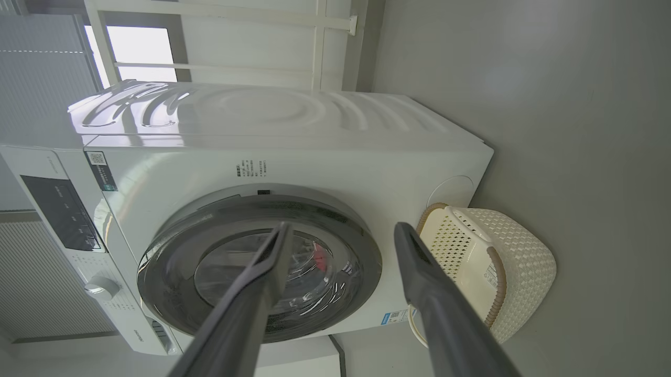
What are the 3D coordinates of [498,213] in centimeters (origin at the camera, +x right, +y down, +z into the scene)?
(30.1, 4.7, 45.7)

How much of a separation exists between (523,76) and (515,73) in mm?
23

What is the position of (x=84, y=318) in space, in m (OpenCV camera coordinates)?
(-1.853, 0.983, 1.827)

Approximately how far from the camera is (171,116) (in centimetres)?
47.3

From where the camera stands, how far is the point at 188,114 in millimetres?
491

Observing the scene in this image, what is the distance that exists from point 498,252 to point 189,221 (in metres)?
0.46

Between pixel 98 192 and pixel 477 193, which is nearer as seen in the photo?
pixel 98 192

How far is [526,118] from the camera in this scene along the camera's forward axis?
44.5cm

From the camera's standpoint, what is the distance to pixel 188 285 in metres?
0.50

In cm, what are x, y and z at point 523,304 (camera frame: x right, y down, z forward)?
(28.4, 17.5, 36.8)

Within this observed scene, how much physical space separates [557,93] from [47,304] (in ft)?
9.40

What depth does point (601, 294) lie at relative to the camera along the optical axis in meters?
0.34

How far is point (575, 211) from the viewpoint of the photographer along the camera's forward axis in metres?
0.37

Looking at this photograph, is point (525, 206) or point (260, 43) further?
point (260, 43)

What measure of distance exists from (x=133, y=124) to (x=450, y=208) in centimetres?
56.3

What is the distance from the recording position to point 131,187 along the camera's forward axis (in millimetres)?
391

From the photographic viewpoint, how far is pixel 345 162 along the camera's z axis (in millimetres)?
440

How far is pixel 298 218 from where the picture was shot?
42.8 centimetres

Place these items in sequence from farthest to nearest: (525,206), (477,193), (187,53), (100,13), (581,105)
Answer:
(187,53) → (100,13) → (477,193) → (525,206) → (581,105)

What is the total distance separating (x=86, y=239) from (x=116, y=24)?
963 millimetres

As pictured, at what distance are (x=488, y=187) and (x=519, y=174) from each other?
0.256 ft

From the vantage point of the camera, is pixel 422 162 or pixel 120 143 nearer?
pixel 120 143

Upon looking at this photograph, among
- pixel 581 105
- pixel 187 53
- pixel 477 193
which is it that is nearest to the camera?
pixel 581 105
